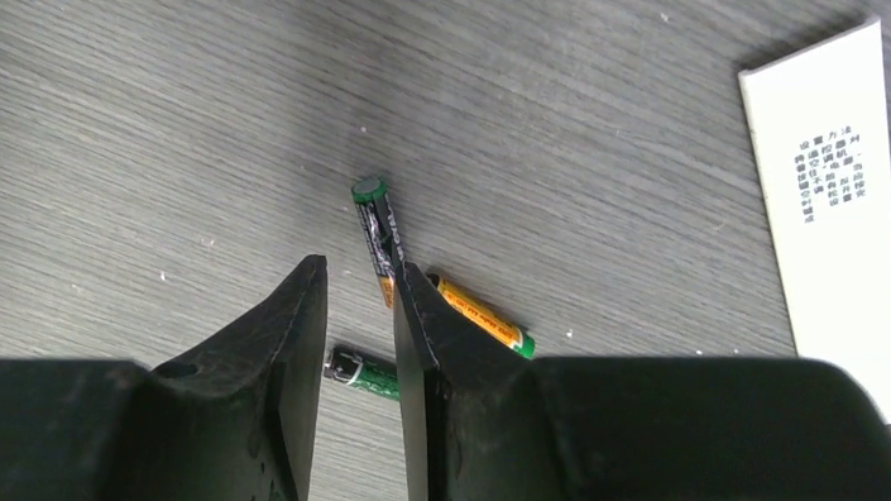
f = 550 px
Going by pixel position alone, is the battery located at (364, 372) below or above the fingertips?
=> In the image, the battery located at (364, 372) is below the fingertips.
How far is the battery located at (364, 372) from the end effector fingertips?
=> The straight-line distance between the gripper tips and the battery located at (364, 372) is 5.6 centimeters.
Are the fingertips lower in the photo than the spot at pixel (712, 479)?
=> No.
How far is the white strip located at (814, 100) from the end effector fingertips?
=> The straight-line distance between the gripper tips and the white strip located at (814, 100) is 12.1 centimeters.
